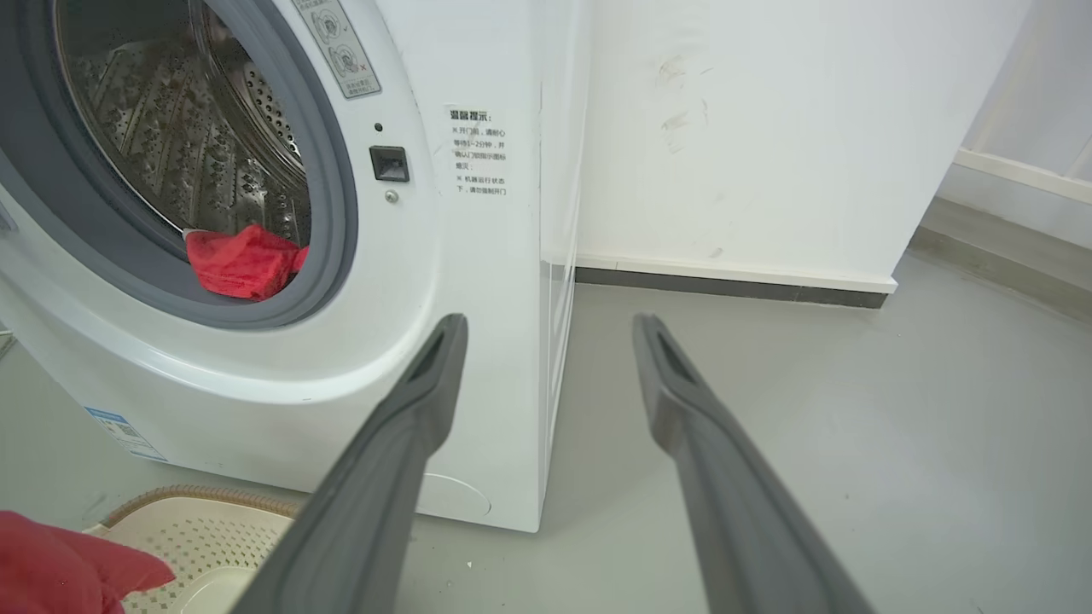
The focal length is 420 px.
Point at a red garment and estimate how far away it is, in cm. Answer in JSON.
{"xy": [244, 263], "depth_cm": 39.5}
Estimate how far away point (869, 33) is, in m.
0.621
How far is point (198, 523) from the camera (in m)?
0.455
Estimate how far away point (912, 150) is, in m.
0.708
